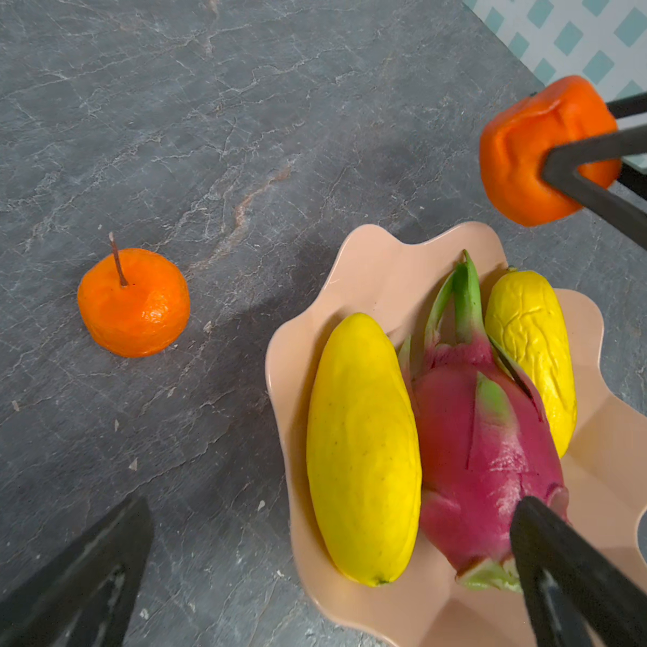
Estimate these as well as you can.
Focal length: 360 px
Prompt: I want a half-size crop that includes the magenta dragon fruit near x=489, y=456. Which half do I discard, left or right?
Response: Left

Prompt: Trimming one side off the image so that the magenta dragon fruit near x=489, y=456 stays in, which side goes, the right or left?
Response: Left

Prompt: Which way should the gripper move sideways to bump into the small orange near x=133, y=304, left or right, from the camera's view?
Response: Left

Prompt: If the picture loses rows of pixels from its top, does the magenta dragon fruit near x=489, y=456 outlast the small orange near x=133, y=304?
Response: Yes

